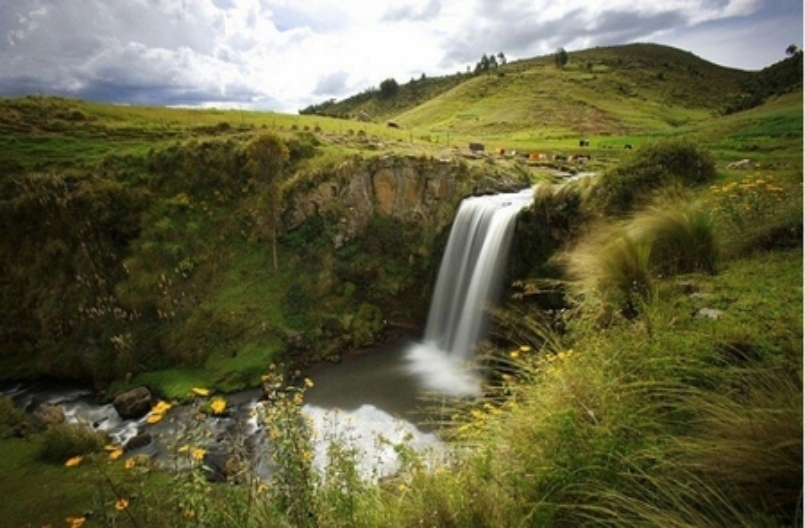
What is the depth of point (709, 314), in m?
4.453
